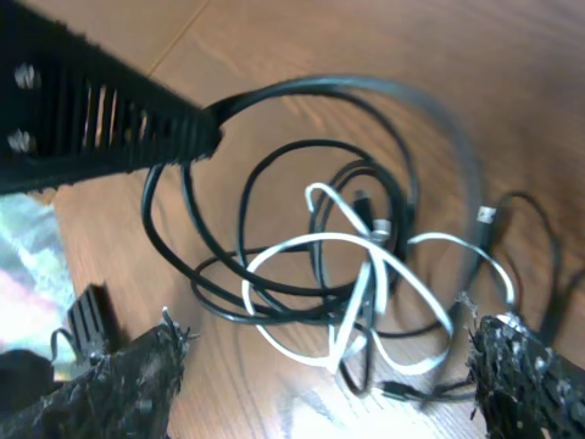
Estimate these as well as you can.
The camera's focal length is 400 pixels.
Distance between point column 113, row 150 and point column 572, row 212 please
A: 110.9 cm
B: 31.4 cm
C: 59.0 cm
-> B
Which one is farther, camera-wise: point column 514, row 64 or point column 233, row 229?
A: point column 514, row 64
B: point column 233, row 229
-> B
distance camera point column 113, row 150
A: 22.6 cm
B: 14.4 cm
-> B
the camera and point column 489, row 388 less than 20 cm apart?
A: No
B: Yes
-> B
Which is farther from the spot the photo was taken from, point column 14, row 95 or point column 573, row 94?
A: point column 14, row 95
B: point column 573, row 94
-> B
